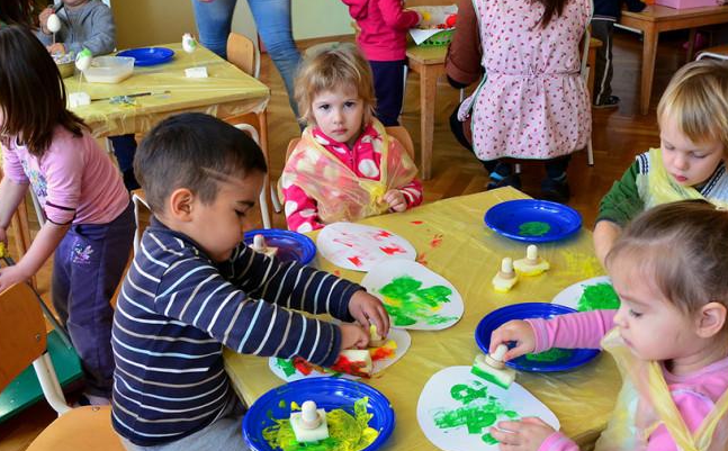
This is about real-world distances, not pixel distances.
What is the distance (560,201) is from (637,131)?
51.8 inches

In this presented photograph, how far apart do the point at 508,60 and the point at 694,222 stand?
2.47 metres

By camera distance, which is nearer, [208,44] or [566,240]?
[566,240]

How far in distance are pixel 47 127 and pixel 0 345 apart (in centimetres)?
77

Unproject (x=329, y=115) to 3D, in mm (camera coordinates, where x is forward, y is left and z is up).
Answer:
(2218, 100, 316)

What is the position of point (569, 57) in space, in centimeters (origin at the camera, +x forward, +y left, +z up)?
(339, -91, 74)

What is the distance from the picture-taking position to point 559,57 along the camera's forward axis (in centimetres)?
336

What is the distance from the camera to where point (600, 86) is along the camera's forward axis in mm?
5360

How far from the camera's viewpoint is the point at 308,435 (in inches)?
46.1

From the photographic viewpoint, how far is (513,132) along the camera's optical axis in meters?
3.51

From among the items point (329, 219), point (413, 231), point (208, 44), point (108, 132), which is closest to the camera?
point (413, 231)

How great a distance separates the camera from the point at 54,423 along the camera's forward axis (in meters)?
1.63

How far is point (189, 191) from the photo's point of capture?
1356 millimetres

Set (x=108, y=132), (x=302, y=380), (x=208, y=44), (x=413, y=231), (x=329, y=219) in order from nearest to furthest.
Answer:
(x=302, y=380)
(x=413, y=231)
(x=329, y=219)
(x=108, y=132)
(x=208, y=44)

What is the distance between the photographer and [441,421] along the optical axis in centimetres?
120

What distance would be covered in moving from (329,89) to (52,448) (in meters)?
1.17

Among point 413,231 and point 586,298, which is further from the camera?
point 413,231

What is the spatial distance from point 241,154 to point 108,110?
1.53 meters

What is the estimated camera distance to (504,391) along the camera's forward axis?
1267 millimetres

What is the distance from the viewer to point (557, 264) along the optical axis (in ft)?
5.50

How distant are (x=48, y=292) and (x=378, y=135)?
1.56 metres

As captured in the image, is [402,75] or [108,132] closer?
[108,132]

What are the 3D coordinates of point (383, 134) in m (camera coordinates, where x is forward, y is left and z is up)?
(2.32, -0.06, 0.27)
